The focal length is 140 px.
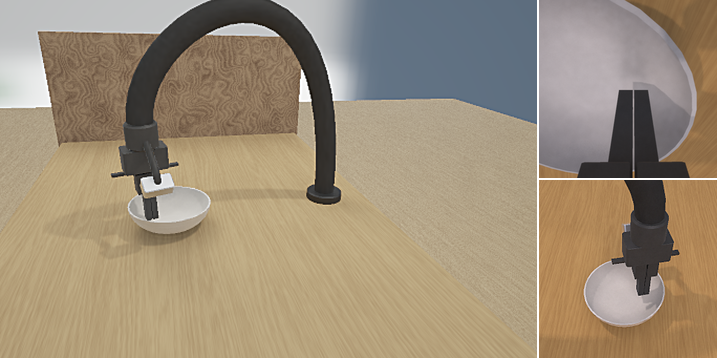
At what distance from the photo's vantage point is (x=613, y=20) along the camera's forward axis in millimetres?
96

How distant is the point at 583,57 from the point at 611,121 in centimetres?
8.2

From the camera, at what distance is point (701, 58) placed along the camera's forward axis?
0.129 m

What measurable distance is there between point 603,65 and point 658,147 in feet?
0.315

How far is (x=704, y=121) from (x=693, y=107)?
0.099 metres

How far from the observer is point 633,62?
0.130 meters

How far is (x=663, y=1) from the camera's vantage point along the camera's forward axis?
10.6 cm

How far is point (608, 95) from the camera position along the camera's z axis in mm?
156

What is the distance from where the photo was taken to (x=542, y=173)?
27.7cm

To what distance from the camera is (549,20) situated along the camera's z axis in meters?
0.103

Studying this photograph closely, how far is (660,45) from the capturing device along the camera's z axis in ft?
0.299

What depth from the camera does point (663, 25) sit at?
11.6 centimetres

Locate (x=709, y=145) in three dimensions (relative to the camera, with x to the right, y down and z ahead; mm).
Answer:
(119, 82, 202)

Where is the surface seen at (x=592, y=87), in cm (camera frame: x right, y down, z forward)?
(-3.7, -0.1, 15.1)

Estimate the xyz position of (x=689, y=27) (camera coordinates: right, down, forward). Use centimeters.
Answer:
(5.0, -5.1, 11.5)
